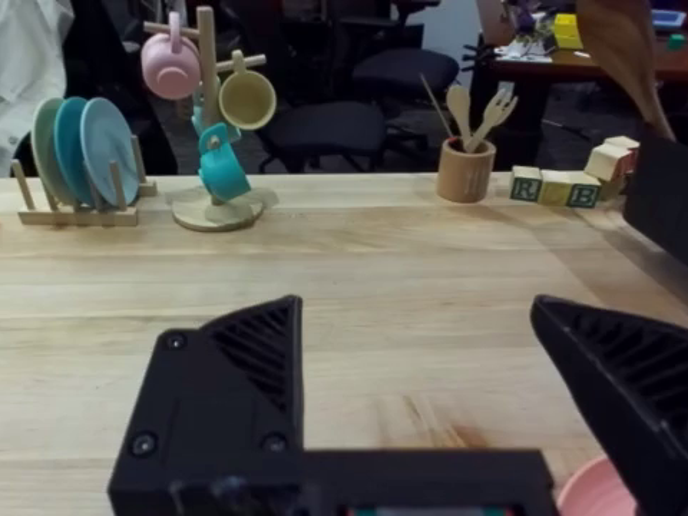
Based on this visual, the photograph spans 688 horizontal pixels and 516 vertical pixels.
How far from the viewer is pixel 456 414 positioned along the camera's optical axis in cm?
36.6

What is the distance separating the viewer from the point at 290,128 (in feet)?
6.305

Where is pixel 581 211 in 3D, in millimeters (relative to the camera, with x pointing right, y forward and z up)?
(265, 610, 52)

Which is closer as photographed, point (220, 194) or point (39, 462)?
point (39, 462)

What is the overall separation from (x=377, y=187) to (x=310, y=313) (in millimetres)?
251

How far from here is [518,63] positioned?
1515mm

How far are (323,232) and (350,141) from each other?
1357mm

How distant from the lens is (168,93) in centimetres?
49.4

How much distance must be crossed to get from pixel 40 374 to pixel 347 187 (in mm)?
395

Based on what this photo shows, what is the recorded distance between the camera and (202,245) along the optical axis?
0.523m

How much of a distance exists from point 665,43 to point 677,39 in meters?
0.052

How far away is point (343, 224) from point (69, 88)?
0.943 meters

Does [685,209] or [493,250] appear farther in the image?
[493,250]

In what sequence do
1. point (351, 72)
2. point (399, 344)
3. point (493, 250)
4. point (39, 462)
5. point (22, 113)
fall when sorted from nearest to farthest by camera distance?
point (39, 462)
point (399, 344)
point (493, 250)
point (22, 113)
point (351, 72)

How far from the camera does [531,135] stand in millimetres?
1681

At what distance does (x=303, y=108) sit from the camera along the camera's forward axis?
2.082m

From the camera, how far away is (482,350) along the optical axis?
419 mm

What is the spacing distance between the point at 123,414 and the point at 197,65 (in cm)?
32.3

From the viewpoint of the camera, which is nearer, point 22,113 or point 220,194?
point 220,194

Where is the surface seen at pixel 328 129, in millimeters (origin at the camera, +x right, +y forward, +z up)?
(-57, 1911, 468)

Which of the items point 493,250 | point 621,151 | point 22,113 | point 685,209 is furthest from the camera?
point 22,113

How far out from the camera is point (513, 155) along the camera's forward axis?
1.717 m

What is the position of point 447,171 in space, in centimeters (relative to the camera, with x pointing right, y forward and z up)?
(11.7, 60.6, 9.9)
